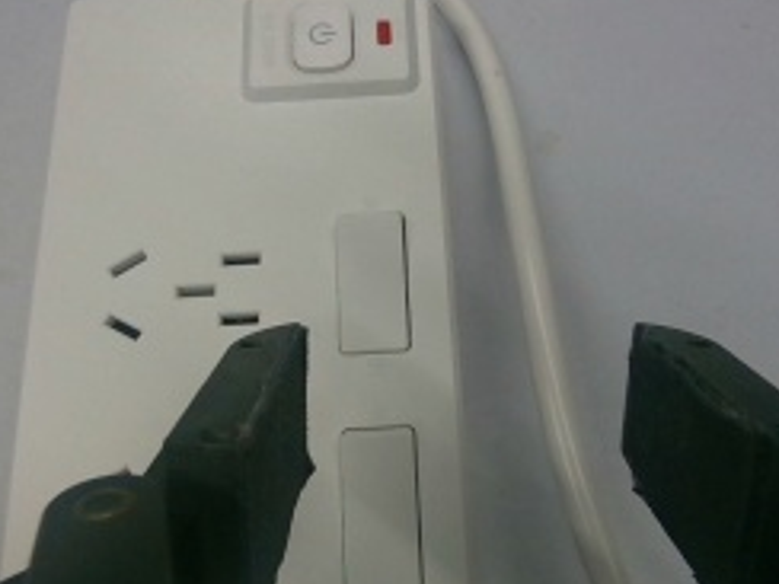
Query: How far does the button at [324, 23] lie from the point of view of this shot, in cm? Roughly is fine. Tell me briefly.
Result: Roughly 15cm from the viewpoint.
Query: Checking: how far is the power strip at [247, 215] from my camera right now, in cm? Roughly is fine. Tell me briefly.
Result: Somewhere near 14cm.
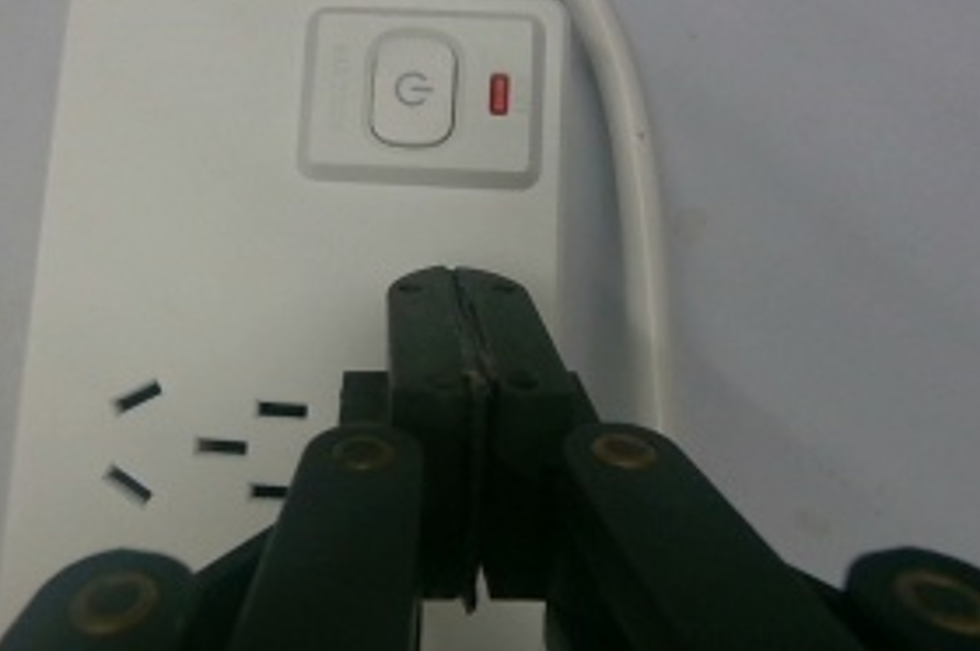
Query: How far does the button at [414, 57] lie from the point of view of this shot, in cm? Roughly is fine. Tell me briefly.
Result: Roughly 12cm from the viewpoint.
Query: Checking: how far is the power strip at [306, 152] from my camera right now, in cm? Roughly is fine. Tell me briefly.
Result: Somewhere near 12cm.
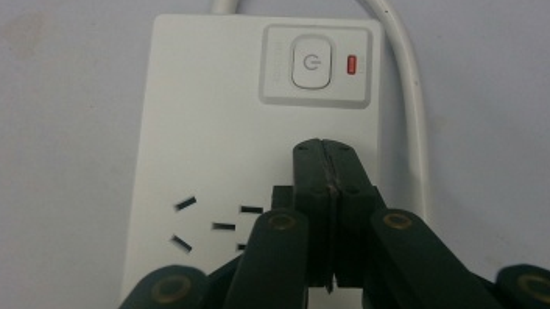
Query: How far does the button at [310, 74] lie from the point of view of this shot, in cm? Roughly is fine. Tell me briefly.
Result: Roughly 12cm from the viewpoint.
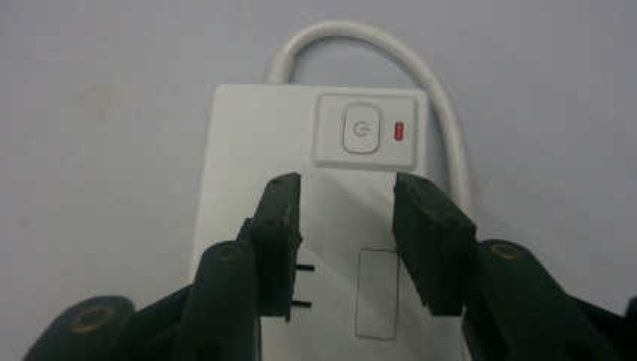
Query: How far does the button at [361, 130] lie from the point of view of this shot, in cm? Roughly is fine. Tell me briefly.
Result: Roughly 12cm from the viewpoint.
